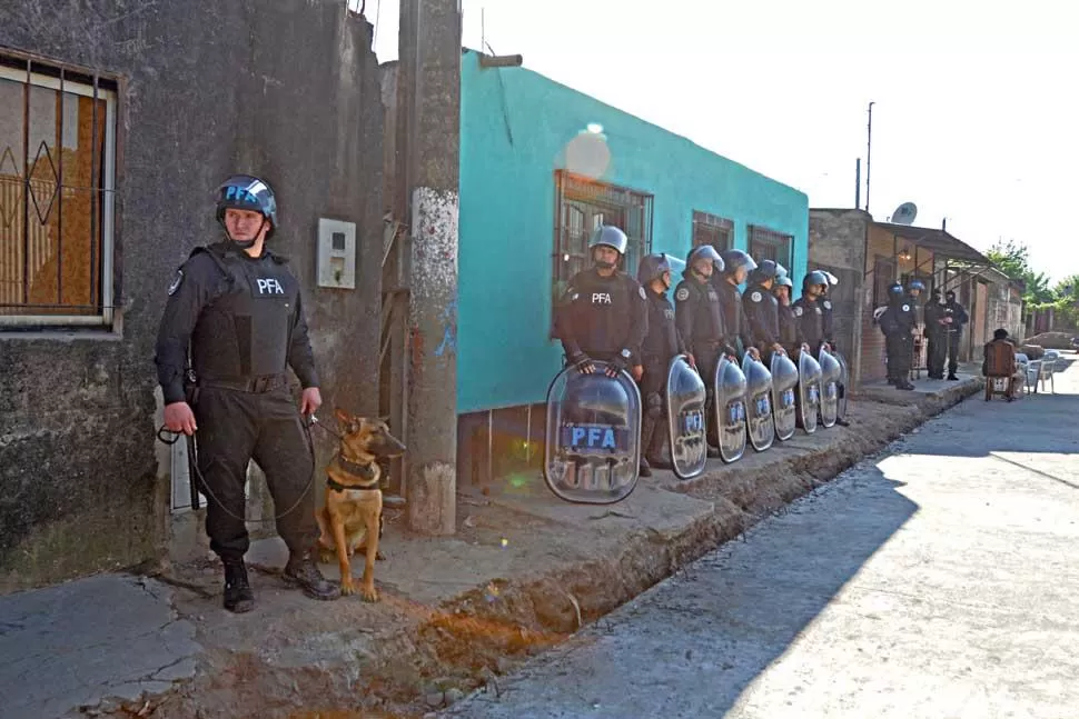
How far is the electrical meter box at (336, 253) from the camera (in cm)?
500.8
